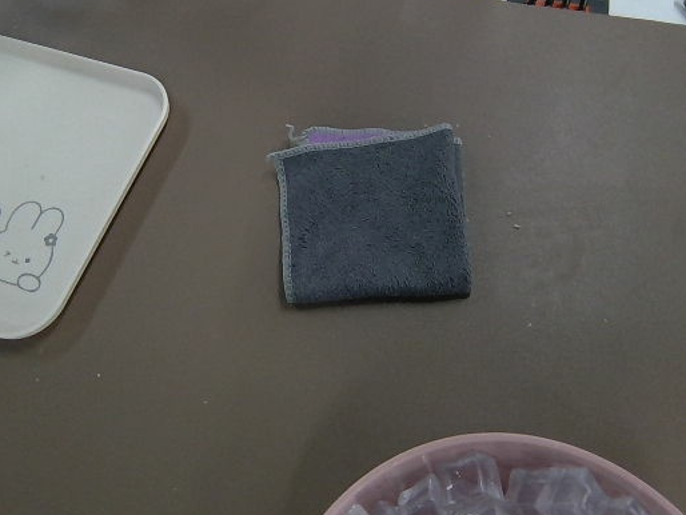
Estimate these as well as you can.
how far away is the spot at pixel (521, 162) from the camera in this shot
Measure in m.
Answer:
0.432 meters
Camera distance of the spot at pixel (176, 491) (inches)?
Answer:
14.7 inches
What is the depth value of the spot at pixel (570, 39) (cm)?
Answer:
46.5 centimeters
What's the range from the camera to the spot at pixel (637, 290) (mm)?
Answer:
391 millimeters
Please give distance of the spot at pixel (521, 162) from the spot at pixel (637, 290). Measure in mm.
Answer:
114 millimeters
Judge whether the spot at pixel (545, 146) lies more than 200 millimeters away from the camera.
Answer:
yes
